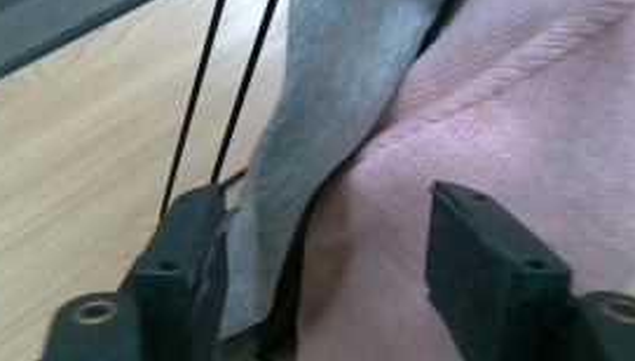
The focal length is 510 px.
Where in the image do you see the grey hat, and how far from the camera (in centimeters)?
(343,55), 11.4 centimeters

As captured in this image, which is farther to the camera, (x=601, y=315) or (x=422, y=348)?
(x=422, y=348)

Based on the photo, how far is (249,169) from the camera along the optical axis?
0.104m

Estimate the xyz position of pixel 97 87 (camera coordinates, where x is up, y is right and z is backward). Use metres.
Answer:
(0.065, -0.155, -0.347)

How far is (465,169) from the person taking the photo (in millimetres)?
117

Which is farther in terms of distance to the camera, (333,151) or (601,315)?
(333,151)

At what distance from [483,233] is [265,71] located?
29.6 cm

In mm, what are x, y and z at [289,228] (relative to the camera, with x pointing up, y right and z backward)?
(-11, -7, -120)

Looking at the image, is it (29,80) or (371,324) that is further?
(29,80)

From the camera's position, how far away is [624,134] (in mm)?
96

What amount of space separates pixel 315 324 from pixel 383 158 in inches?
2.93

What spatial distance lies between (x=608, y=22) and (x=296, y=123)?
2.43 inches

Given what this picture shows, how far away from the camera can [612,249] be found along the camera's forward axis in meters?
0.096

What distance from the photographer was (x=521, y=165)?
11.2cm

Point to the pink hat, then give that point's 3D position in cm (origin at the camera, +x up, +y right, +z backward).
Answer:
(575, 90), at (1.8, 5.1, -10.6)

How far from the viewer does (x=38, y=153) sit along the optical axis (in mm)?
314

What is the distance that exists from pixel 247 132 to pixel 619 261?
254 mm

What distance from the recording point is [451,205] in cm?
9.0

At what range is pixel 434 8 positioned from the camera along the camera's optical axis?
14.9 cm
